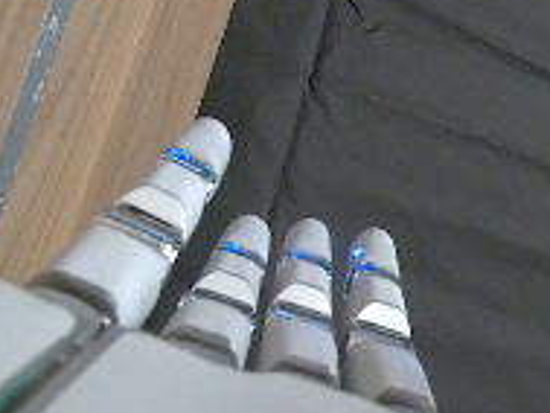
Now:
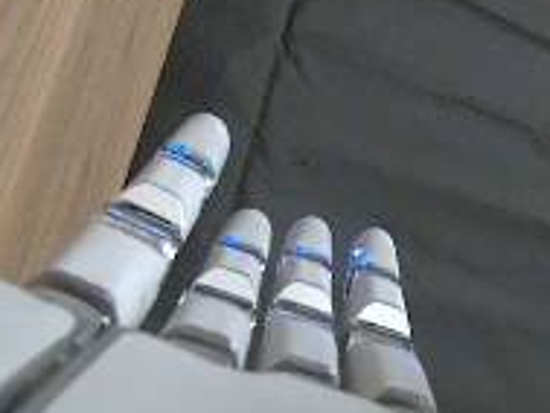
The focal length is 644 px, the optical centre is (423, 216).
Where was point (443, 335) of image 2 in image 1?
[457, 361]
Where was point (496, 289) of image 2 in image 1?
[516, 324]
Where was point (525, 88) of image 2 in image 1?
[544, 127]
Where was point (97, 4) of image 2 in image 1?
[144, 63]
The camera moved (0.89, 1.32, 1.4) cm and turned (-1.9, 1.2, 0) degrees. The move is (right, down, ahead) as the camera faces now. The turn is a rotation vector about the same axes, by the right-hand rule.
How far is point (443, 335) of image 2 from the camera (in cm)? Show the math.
Match in image 1: (457, 361)
Lens distortion: small, but non-square pixels can throw off triangulation
Estimated depth ≈ 65.7 cm
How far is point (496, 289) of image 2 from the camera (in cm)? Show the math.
Match in image 1: (516, 324)
Lens distortion: small, but non-square pixels can throw off triangulation
Estimated depth ≈ 67.3 cm
